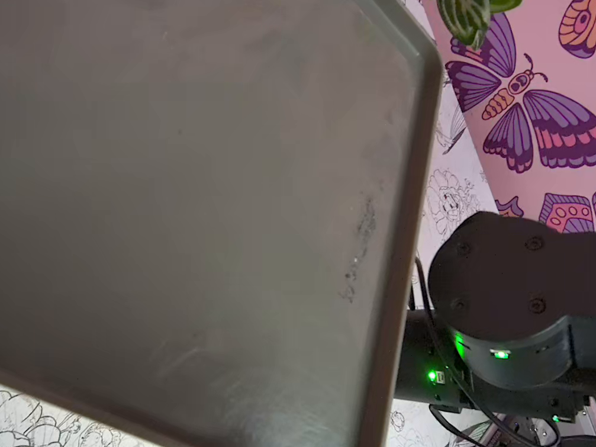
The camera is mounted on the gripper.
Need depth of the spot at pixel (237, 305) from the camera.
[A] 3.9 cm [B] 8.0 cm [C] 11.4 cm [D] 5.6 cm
[C]
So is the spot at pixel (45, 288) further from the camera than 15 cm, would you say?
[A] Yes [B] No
[B]
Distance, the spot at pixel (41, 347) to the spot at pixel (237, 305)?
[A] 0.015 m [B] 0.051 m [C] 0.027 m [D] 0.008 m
[B]
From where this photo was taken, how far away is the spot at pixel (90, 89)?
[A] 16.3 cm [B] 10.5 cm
[B]
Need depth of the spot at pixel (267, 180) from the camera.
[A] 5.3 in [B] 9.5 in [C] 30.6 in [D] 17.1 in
[A]
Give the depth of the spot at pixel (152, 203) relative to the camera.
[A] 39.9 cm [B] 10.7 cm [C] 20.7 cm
[B]
